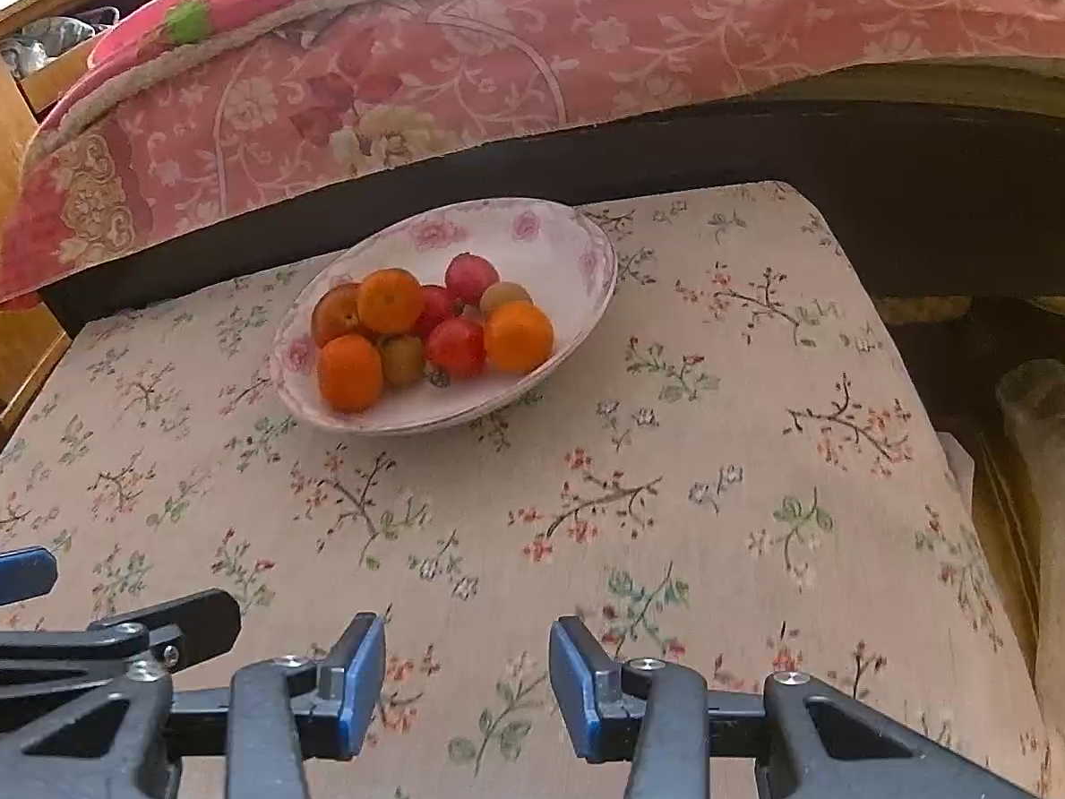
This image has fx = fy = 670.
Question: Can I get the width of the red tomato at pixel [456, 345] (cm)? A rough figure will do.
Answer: 3 centimeters

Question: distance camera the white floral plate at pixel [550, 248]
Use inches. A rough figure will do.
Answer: It's roughly 14 inches from the lens.

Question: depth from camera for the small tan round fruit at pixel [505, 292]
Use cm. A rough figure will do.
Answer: Somewhere near 31 centimeters.

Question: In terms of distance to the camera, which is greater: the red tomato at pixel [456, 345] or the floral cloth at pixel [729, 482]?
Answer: I think the red tomato.

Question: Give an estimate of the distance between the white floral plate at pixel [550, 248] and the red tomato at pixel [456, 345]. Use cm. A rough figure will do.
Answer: I get 9 centimeters.

